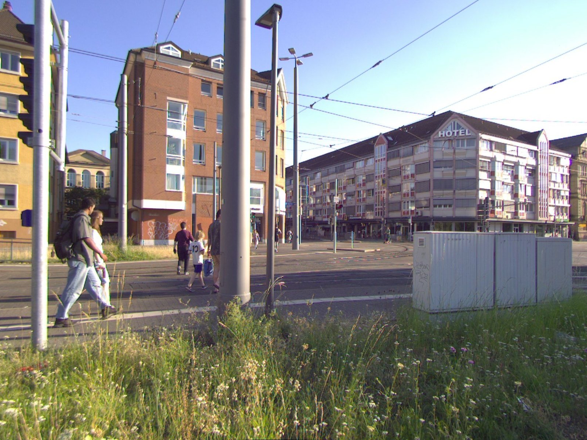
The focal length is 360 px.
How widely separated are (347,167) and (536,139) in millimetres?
34494

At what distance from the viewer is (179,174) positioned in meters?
33.9

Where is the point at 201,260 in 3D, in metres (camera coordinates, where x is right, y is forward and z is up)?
(-2.05, 8.00, -0.86)

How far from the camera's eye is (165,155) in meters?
33.6

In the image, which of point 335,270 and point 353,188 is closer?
point 335,270

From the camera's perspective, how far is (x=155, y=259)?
15.4 meters

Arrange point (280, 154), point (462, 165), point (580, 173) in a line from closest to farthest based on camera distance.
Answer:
point (280, 154), point (462, 165), point (580, 173)

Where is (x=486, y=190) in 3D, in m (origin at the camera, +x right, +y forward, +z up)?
(31.15, 59.47, 4.52)

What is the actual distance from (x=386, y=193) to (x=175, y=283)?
63.3 meters

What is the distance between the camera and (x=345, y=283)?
907cm

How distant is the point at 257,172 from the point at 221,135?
115 feet

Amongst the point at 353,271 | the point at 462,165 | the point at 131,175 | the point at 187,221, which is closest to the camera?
the point at 353,271

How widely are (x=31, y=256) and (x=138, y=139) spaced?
104ft

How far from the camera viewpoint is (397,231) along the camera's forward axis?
208 feet

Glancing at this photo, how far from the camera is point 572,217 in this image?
247 ft

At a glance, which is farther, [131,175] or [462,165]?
[462,165]

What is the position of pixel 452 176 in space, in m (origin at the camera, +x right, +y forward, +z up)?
(25.18, 58.07, 6.53)

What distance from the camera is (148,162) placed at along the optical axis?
3224cm

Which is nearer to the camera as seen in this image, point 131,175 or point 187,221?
point 131,175

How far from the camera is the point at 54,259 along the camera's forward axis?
479 cm

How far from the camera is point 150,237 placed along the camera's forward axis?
3322 centimetres

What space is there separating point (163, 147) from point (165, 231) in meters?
7.59

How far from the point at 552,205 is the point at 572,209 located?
9.68 meters
